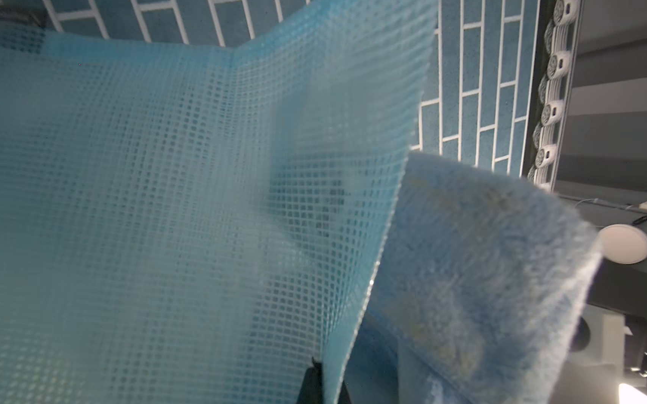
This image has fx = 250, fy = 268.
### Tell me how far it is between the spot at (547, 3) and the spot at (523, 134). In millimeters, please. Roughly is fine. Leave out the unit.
207

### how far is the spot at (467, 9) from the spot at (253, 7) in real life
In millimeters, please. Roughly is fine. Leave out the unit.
340

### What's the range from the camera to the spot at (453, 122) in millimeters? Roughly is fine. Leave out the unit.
479

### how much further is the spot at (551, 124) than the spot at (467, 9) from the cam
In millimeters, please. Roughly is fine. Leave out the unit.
122

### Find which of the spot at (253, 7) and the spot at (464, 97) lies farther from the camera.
spot at (464, 97)

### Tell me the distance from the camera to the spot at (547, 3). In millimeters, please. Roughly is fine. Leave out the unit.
482

